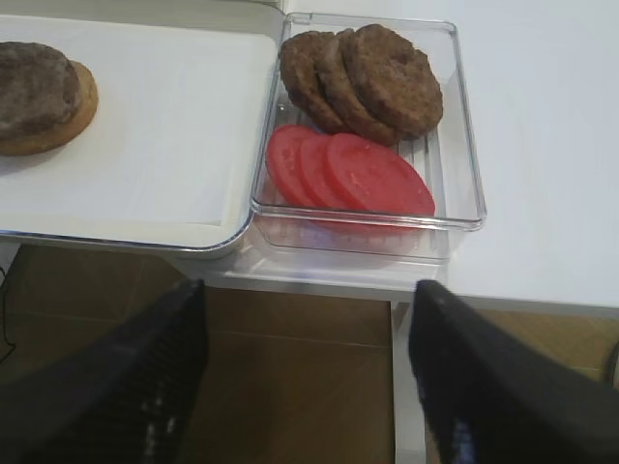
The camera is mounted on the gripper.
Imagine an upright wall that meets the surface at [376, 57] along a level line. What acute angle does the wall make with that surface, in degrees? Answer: 56°
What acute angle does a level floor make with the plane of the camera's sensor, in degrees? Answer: 32°
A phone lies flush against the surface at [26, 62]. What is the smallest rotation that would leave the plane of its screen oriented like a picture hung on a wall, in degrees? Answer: 82°
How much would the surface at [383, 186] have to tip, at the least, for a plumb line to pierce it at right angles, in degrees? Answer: 26°
